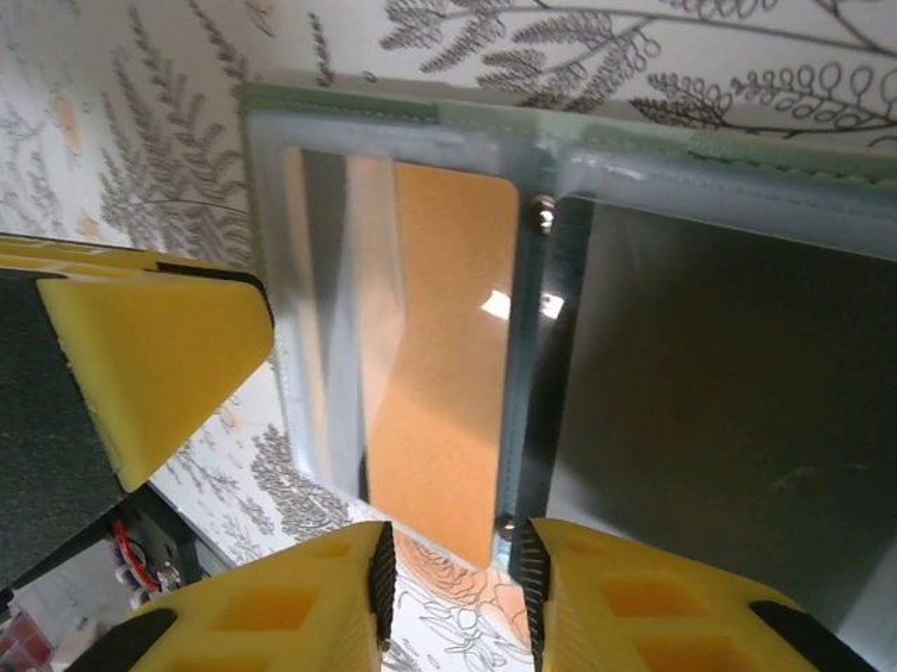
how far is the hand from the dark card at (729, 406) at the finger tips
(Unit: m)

0.05

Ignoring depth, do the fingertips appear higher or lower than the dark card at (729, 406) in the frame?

lower

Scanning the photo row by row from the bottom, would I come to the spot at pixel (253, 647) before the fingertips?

yes

